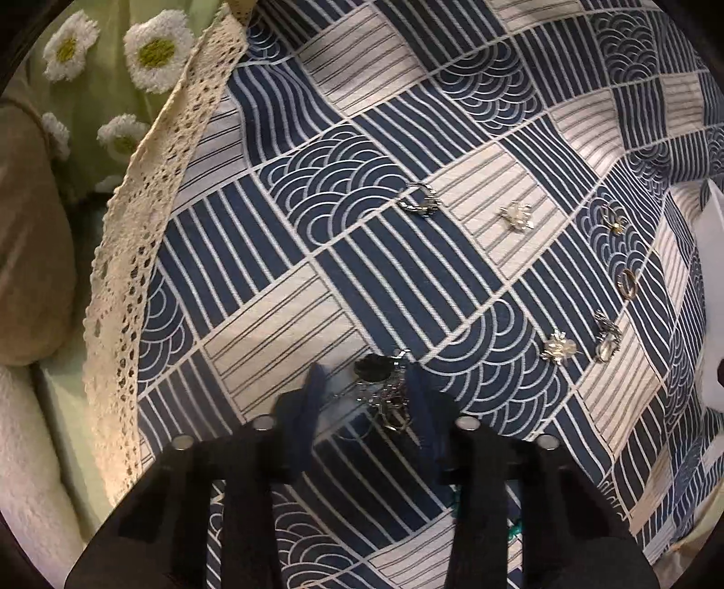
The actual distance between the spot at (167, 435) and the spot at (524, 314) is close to 212 mm.
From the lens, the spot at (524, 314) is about 129 mm away.
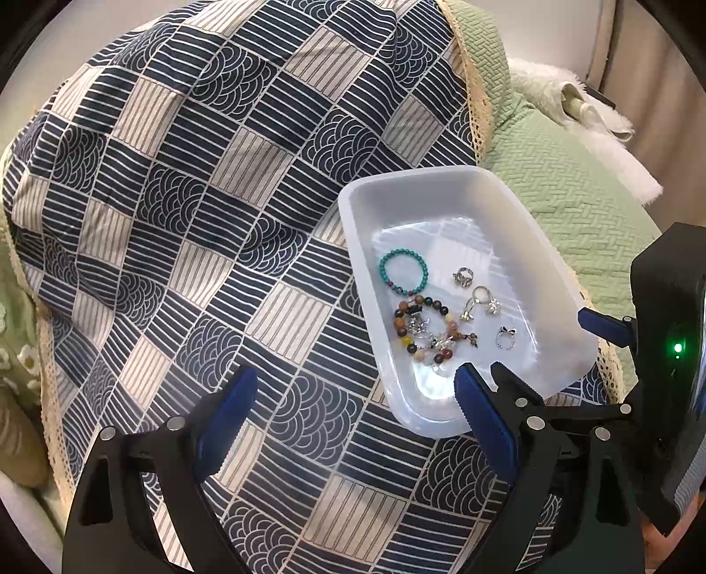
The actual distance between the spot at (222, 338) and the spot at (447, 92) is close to 414 mm.
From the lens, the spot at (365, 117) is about 259 mm away.
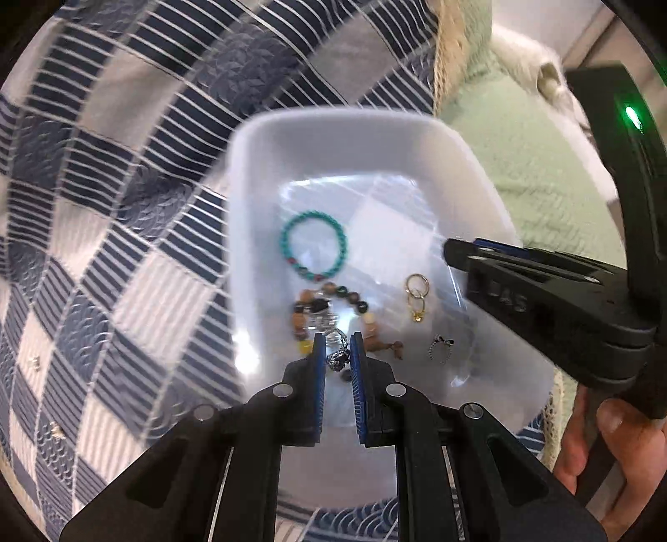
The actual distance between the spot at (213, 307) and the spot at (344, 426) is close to 136 mm.
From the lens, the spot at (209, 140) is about 178 mm away.
